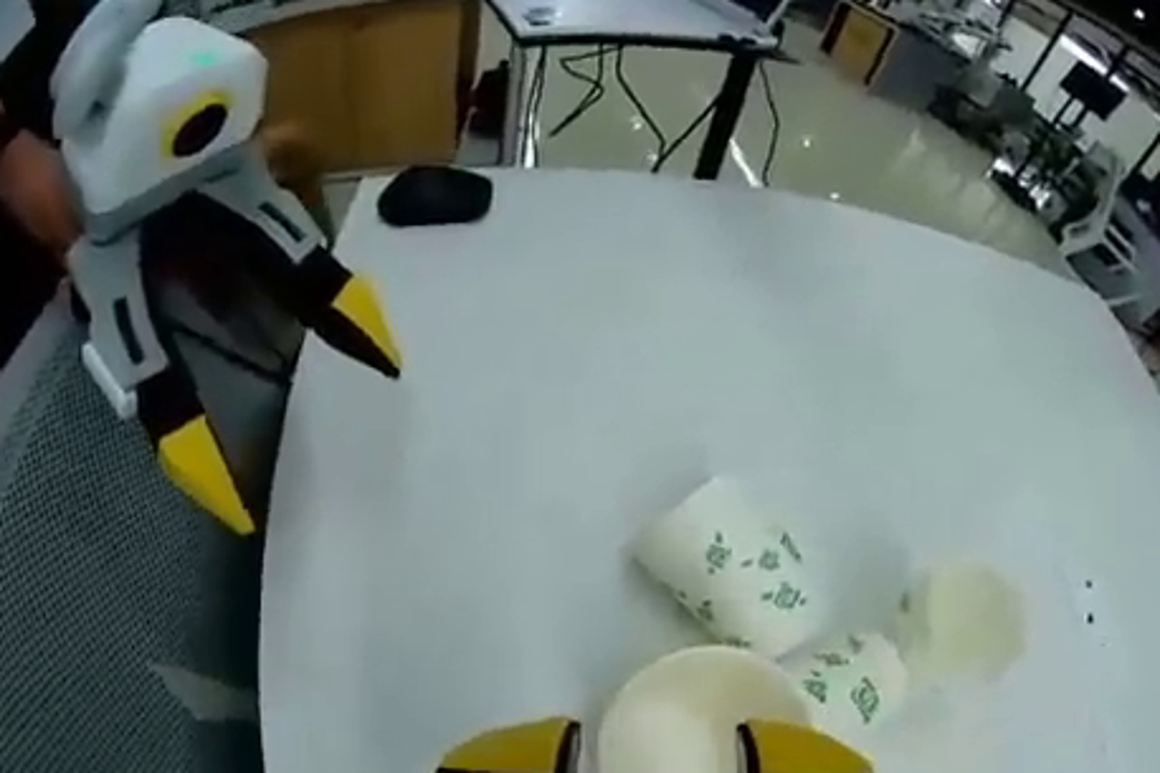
(1) Would a robot that believes the paper cup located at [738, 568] is further right than the black computer mouse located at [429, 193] in this view be mistaken?
Solution: no
(2) Which of the black computer mouse or the paper cup leaves more empty space between itself and the bottom of the image?
Solution: the black computer mouse
(3) A shout from the camera bounces off each object. Which of the paper cup or the black computer mouse sends its echo back slower?
Solution: the black computer mouse
(4) If every pixel's x is replaced by image width minus x, does the black computer mouse then sit to the right or left of the paper cup?
Solution: right
(5) Which wording, closer to or farther from, turns 'the black computer mouse is ___ the lens than the paper cup' into an incorrect statement?
Solution: closer to
(6) Tearing strips off a print of this image starting at its bottom, which of the paper cup or the black computer mouse is torn away first?
Solution: the paper cup
